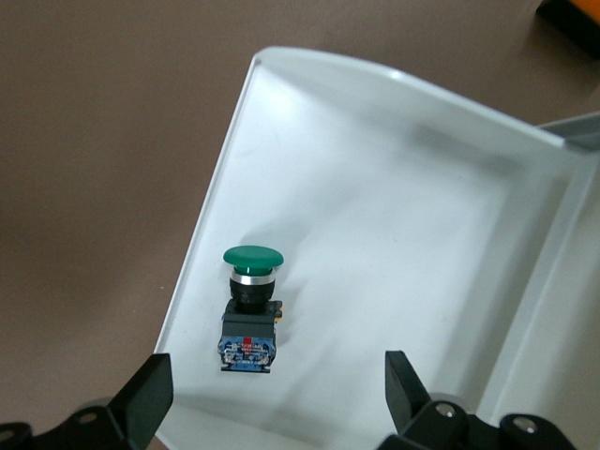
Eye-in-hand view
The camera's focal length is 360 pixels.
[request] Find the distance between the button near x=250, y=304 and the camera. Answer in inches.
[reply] It's about 9.1 inches away.
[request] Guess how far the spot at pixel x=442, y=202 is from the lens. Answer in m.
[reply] Its depth is about 0.260 meters.
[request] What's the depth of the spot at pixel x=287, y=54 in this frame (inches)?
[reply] The camera is 8.5 inches from the spot at pixel x=287, y=54.
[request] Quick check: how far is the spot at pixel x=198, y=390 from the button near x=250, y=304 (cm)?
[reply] 9.0 centimeters
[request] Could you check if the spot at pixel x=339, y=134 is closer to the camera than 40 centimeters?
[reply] Yes.
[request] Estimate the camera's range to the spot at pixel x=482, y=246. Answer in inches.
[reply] I'd estimate 10.3 inches.
